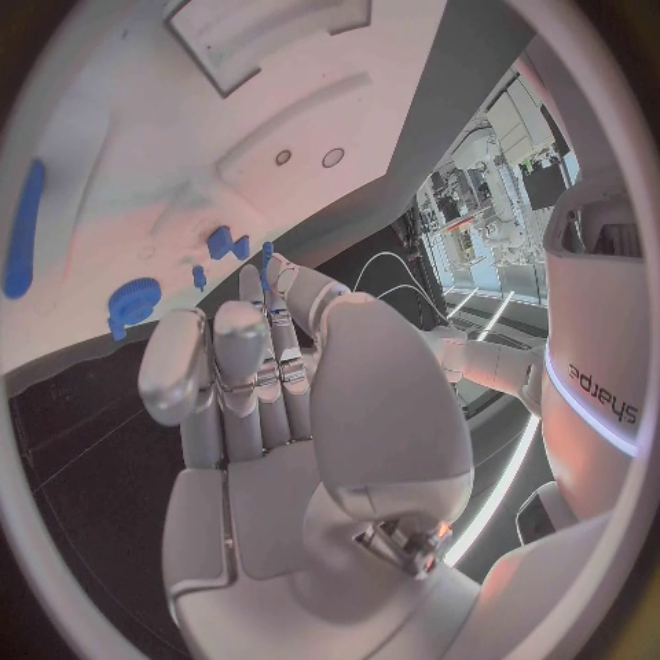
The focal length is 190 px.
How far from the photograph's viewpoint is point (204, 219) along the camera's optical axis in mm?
124

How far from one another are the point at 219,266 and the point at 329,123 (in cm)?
18.5

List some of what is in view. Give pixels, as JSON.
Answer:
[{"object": "gear", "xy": [131, 301]}, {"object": "small blue peg", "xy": [264, 253]}, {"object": "long blue pin", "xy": [22, 227]}]

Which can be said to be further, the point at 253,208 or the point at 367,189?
the point at 367,189

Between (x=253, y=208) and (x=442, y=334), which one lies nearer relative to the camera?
(x=253, y=208)

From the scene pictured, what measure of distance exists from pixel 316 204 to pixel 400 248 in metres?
0.538

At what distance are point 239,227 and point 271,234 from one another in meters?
0.067

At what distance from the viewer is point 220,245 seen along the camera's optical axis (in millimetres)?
143

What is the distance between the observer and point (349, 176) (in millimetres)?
193

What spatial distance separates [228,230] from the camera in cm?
15.1

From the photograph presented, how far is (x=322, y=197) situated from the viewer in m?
0.211

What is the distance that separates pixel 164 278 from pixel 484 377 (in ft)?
2.001

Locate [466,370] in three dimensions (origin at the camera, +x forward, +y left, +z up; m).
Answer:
(0.387, -0.369, -0.087)

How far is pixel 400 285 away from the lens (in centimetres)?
65.7

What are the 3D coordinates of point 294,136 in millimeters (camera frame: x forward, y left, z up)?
(102, 19, 107)

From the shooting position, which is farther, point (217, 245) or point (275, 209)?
point (275, 209)

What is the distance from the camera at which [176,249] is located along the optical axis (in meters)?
0.131

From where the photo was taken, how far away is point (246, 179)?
0.385ft
